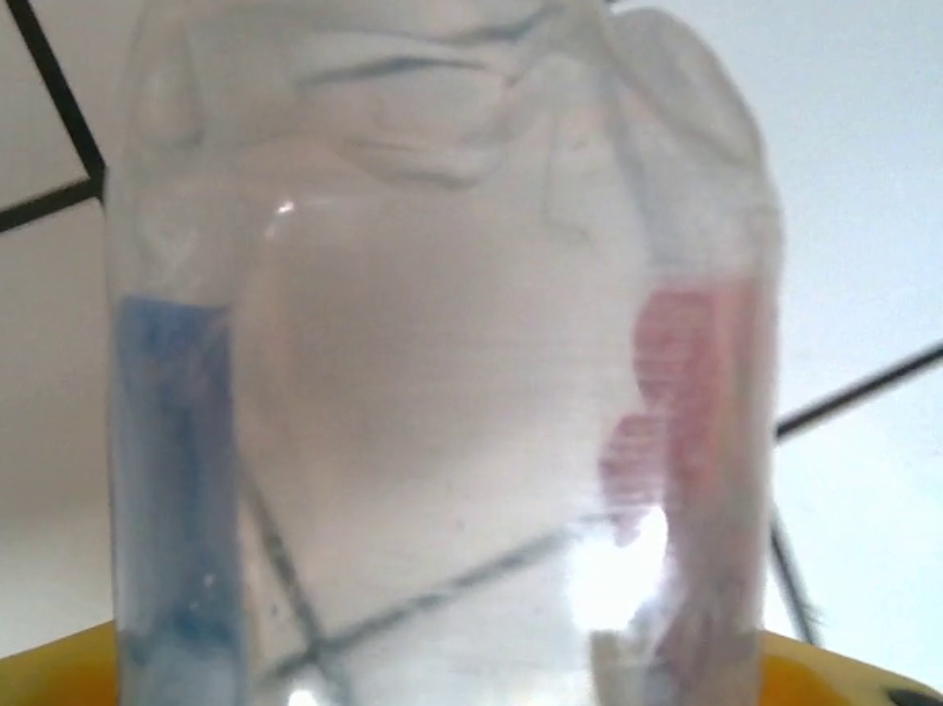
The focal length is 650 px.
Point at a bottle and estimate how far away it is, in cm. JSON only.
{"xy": [443, 242], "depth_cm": 12.9}
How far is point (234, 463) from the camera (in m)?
0.125
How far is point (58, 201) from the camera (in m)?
0.118
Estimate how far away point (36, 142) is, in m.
0.116
